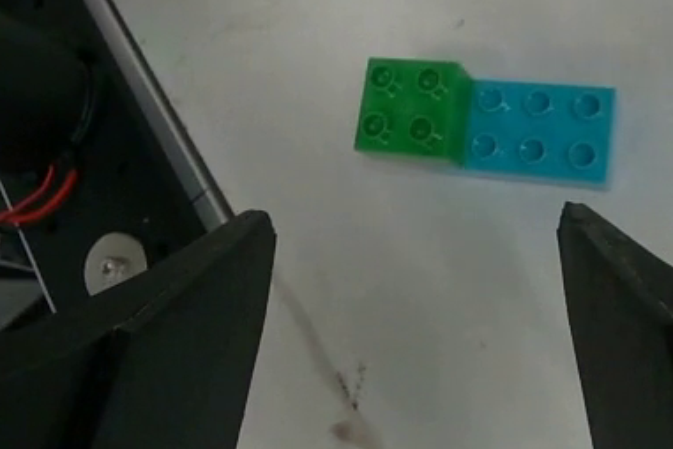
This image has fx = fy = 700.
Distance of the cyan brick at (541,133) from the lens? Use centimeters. 22.8
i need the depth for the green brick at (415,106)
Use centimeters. 22.5
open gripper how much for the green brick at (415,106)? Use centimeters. 3.6
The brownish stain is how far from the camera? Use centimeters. 24.8
